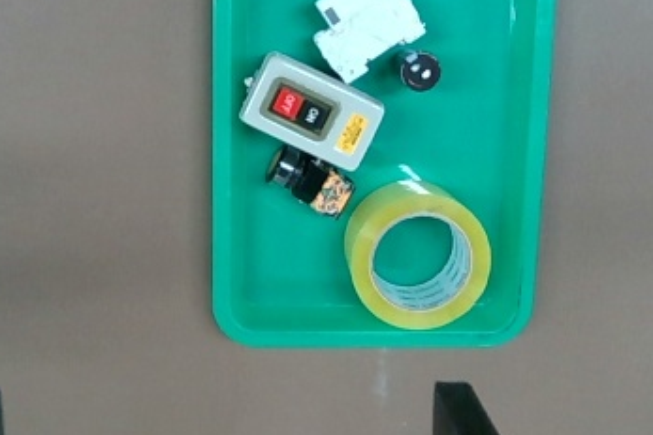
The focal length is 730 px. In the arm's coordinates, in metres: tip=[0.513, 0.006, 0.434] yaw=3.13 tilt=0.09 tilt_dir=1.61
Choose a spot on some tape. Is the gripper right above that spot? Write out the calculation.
Tape: at (431, 304)
Where the gripper would land: (251, 118)
Error right in the image ≈ 0.140 m
Error up in the image ≈ -0.156 m
Image right, in the arm's axes = (cos(yaw), sin(yaw)) = (cos(3.13), sin(3.13)) = (-1.000, 0.012)
Image up, in the arm's axes = (-sin(yaw), cos(yaw)) = (-0.012, -1.000)
Move = error right × image right + error up × image up = 0.140 × (-1.000, 0.012) + (-0.156) × (-0.012, -1.000) = (-0.138, 0.158) m
New position = tip + move = (0.513, 0.006) + (-0.138, 0.158) = (0.375, 0.164) m
Length of the move = √((-0.138)² + 0.158²) = 0.210 m
Lined up (within 0.02 m)? 0.210 ≥ 0.02, so no
